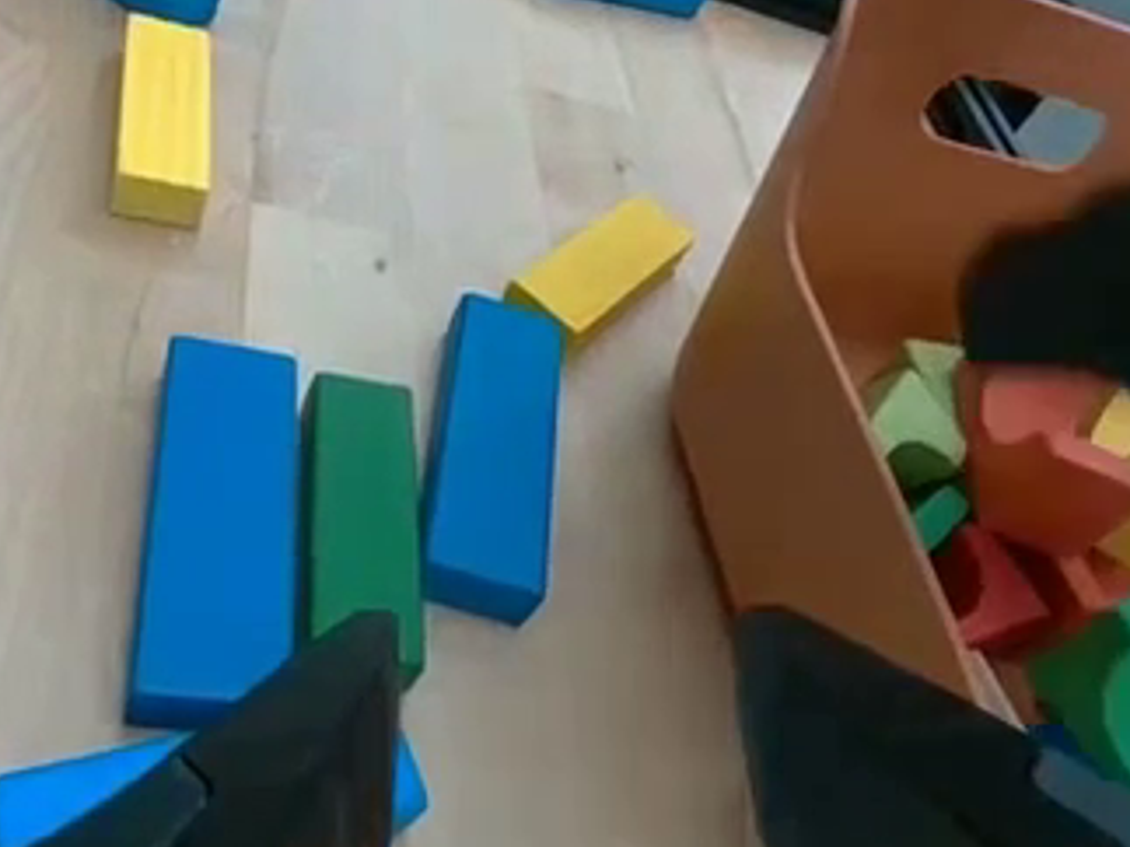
Would you mind estimating how wide the long yellow block near [162, 148] is?
[A] 0.024 meters
[B] 0.051 meters
A

How far does the long blue block near [491, 474] sit from the long yellow block near [162, 148]?
[A] 0.087 meters
[B] 0.062 meters
[C] 0.123 meters
C

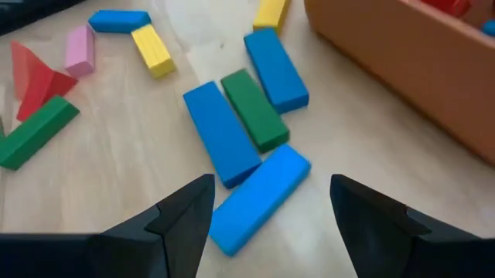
Would you mind estimating how wide the pink block near [80, 51] is?
[A] 0.044 meters
[B] 0.029 meters
B

How far does the green block near [267, 128] sit from the pink block near [80, 51]?
[A] 0.137 meters
[B] 0.236 meters
B

